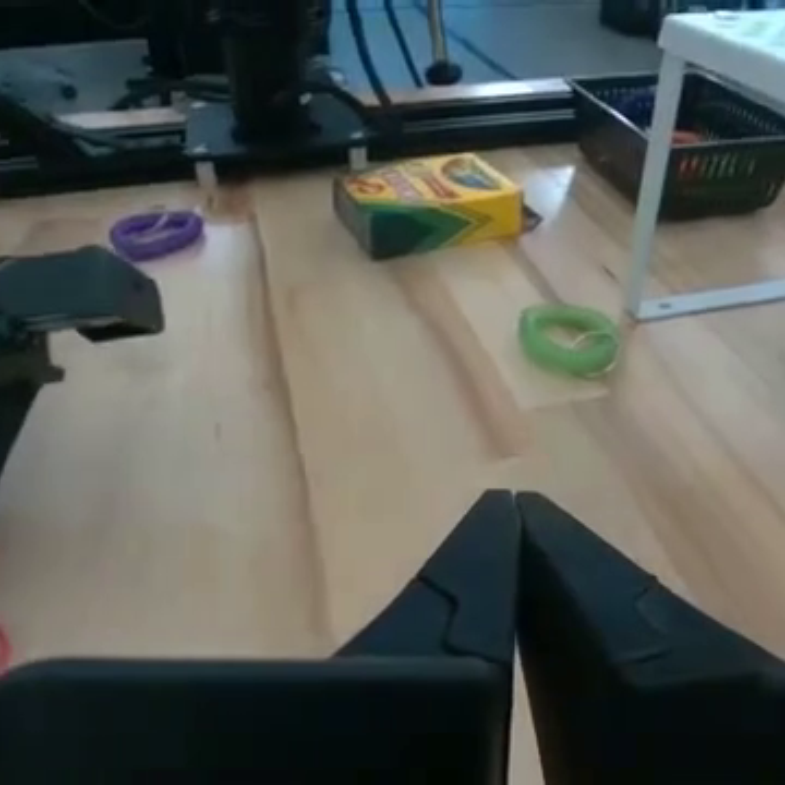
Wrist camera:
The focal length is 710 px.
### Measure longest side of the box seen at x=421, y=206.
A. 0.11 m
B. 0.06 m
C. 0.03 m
A

